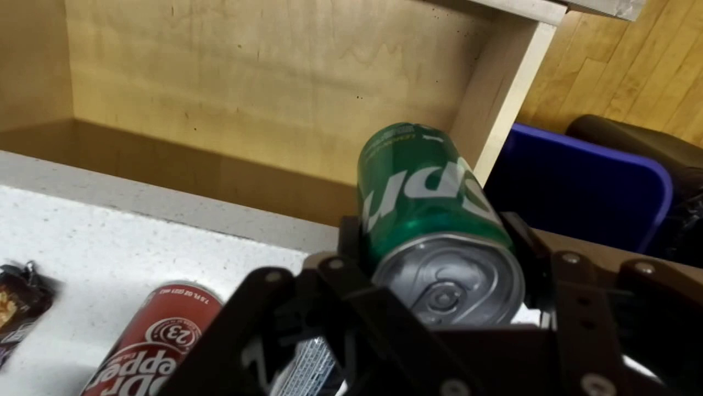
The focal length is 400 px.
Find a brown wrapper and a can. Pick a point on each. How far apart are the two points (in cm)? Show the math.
Brown wrapper: pixel (25, 292), depth ≈ 25.6 cm
Can: pixel (435, 240), depth ≈ 12.4 cm
Gap across the image ≈ 23.9 cm
Depth gap = 25.6 - 12.4 = 13.2 cm
Straight-line distance = √(gap across the image² + depth gap²) = √(23.9² + 13.2²) = 27.3 cm
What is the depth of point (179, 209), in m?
0.251
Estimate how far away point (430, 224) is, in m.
0.127
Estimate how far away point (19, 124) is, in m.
0.314
